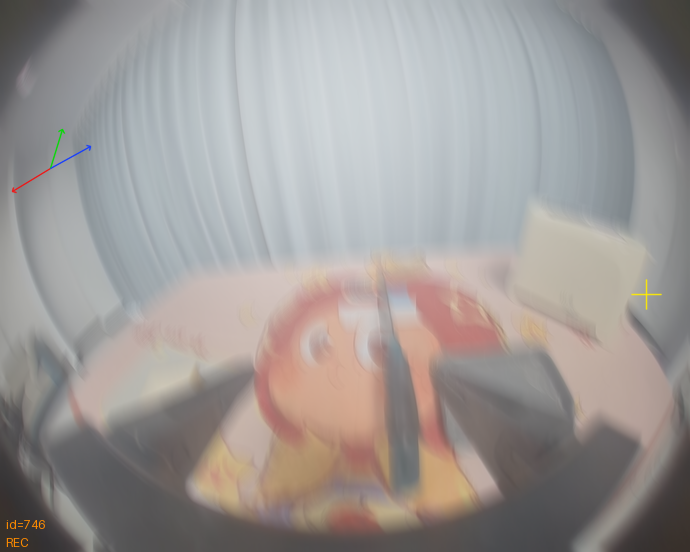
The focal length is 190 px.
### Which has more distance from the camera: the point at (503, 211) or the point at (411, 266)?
the point at (503, 211)

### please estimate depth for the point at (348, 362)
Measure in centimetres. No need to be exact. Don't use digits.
twenty-two centimetres

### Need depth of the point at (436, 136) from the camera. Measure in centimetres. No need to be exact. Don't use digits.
sixty-nine centimetres

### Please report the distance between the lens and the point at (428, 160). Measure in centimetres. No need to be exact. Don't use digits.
seventy-five centimetres

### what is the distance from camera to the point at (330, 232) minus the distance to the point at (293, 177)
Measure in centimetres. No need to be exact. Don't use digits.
sixteen centimetres

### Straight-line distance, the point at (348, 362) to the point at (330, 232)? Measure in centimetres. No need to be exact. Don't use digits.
eighty-six centimetres

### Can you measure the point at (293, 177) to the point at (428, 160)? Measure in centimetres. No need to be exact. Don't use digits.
sixty-six centimetres

